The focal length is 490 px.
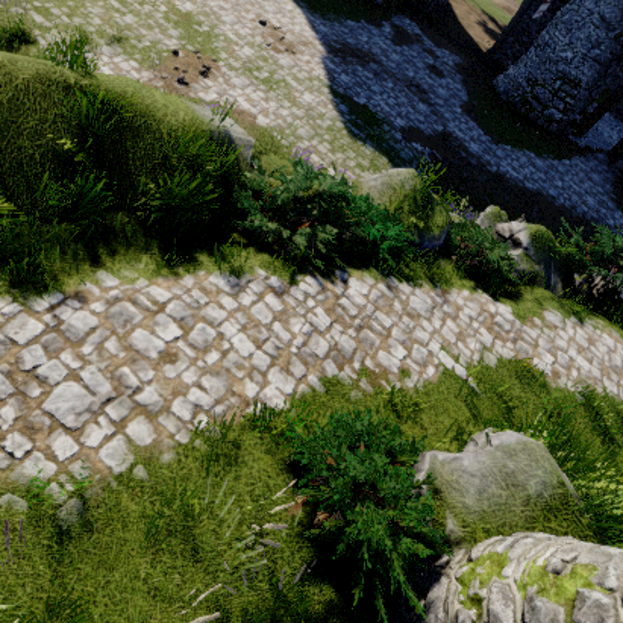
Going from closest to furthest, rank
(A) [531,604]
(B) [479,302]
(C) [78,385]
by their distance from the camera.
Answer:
1. (A) [531,604]
2. (C) [78,385]
3. (B) [479,302]

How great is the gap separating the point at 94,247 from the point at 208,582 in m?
4.39

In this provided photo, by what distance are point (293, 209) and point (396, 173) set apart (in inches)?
156

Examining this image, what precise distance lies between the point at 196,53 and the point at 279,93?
2.95m

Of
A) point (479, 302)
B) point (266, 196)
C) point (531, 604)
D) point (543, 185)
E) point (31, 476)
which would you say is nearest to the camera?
point (531, 604)

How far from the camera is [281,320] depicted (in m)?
7.45

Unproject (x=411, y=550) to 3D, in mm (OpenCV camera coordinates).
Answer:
(1069, 2503, 5470)

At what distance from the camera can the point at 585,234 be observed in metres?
19.4

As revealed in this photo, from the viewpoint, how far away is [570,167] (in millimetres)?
22514

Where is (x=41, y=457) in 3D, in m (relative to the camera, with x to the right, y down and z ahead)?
(-2.73, 1.44, 5.15)

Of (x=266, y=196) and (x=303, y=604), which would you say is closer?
(x=303, y=604)

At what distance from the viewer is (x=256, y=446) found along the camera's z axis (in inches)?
241

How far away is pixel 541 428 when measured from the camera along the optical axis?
24.2 ft

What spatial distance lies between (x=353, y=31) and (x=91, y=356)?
69.9 feet

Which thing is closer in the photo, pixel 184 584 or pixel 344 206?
pixel 184 584

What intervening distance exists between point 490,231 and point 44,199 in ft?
32.9

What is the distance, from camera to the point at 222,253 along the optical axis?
25.9 ft

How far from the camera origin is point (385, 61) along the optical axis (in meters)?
20.9

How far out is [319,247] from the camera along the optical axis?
27.9 feet

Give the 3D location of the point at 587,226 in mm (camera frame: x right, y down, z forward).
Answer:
(11537, -3621, 19848)

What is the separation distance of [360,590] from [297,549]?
78 centimetres

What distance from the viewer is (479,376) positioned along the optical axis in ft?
30.0
